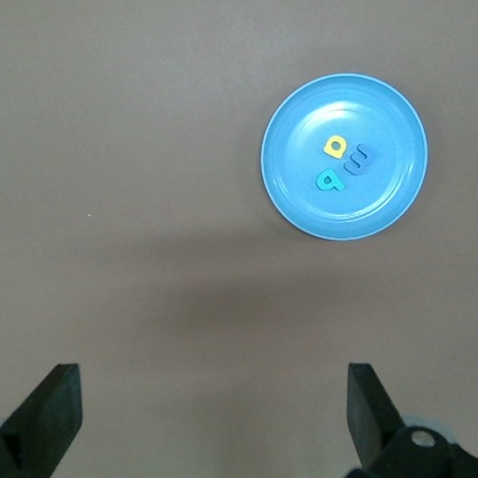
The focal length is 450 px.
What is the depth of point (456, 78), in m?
0.544
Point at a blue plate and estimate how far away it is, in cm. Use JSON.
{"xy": [346, 144], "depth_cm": 55.1}
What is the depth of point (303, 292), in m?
0.588
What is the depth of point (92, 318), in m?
0.597
